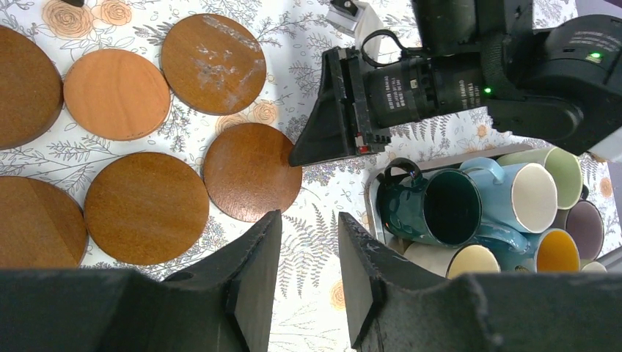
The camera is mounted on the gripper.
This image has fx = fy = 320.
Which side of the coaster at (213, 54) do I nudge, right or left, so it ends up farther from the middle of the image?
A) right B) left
A
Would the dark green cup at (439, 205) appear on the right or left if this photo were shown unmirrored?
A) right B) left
A
